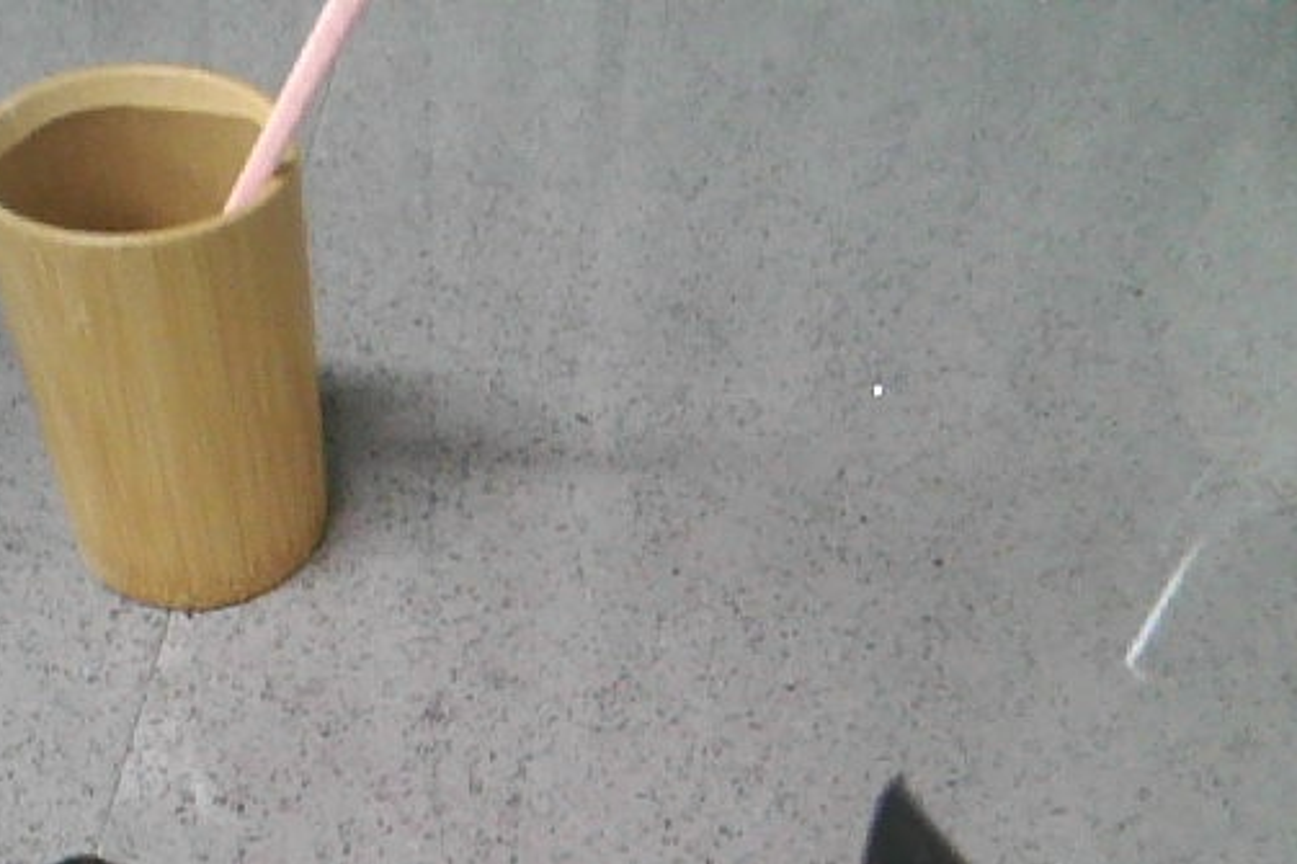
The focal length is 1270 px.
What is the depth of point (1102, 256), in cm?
51.3
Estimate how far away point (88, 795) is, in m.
0.347
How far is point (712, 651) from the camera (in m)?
0.380
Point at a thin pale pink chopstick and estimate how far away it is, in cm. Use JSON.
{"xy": [261, 161], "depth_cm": 30.4}
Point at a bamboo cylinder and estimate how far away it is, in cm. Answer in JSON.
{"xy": [158, 315], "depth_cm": 30.5}
